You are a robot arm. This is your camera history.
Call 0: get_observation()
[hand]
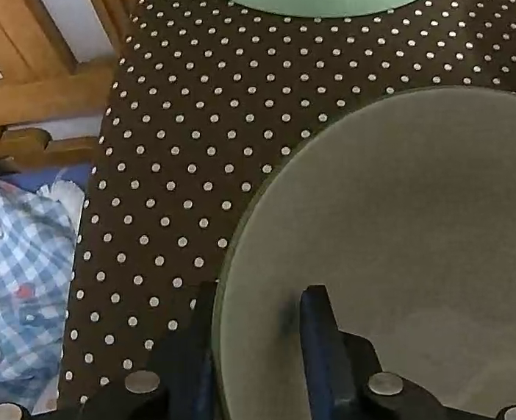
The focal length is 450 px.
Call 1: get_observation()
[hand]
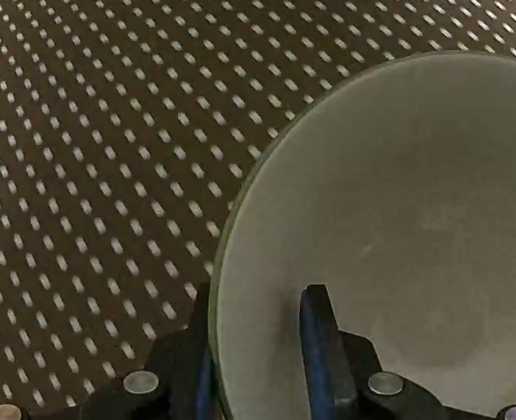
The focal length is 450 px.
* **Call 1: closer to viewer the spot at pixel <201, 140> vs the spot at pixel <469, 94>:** The spot at pixel <469, 94>.
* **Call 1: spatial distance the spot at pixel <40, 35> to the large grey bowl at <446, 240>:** 0.23 metres.
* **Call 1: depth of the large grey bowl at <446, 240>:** 0.13 metres.
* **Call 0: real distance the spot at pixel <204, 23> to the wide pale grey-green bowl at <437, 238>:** 0.17 metres.
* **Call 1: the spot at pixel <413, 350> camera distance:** 0.13 metres.
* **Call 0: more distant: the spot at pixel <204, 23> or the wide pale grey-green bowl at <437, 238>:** The spot at pixel <204, 23>.
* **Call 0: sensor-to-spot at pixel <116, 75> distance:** 0.22 metres.
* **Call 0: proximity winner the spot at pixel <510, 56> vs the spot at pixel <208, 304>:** The spot at pixel <208, 304>.
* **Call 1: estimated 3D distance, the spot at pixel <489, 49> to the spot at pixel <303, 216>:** 0.17 metres.
